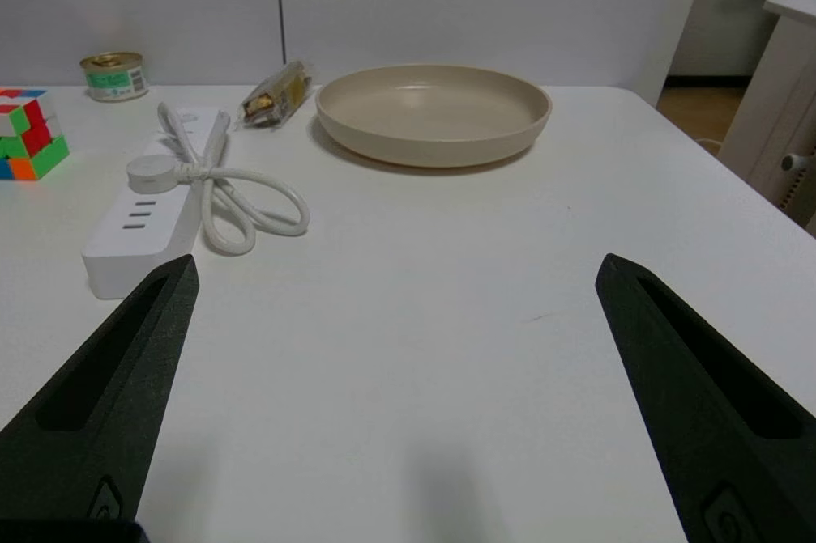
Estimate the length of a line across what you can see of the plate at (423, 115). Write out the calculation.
Real size ≈ 20.0 cm
Edge pixels: (318, 116), (548, 116)
Size in the image = 548 − 318 = 230 px
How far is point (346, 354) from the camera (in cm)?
27.1
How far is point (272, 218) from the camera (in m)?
0.363
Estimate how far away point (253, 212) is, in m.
0.361
